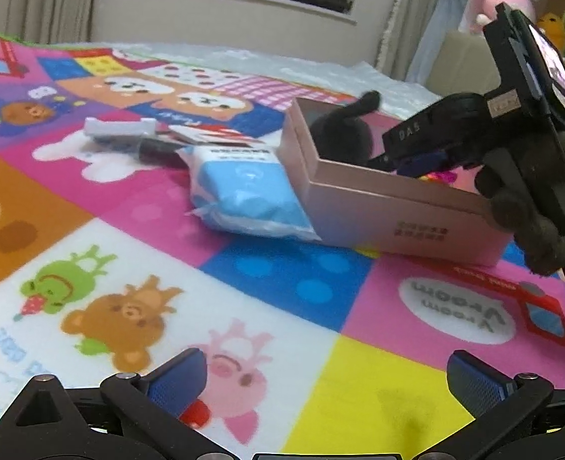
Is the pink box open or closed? Open at the top.
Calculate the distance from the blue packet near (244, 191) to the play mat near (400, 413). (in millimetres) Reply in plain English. Approximately 164 mm.
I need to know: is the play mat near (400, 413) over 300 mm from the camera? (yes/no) No
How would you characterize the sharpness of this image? The image is somewhat soft, with limited fine detail.
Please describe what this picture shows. A black robotic gripper reaches over a pink box on a colorful cartoon-patterned mat, with a blue packet and other small items beside the box.
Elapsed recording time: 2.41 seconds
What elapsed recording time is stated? The stated elapsed recording time is 2.41 seconds.
